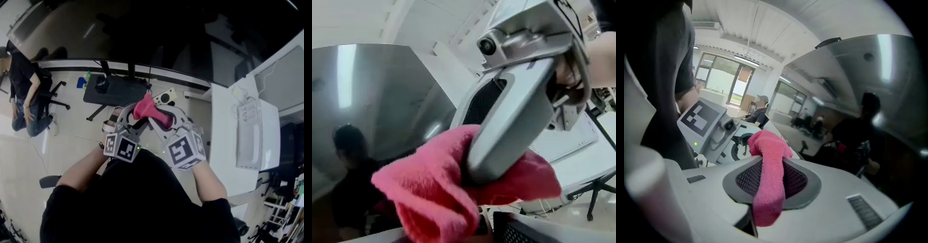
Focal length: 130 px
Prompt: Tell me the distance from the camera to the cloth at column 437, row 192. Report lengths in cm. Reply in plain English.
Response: Relative to the camera, the cloth at column 437, row 192 sits at a depth of 5.5 cm.

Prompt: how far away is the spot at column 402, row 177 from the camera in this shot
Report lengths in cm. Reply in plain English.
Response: The spot at column 402, row 177 sits 5.6 cm from the camera.

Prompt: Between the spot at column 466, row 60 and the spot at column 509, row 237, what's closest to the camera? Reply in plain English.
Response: In the depth comparison of the spot at column 466, row 60 and the spot at column 509, row 237, the closer one is the spot at column 509, row 237.

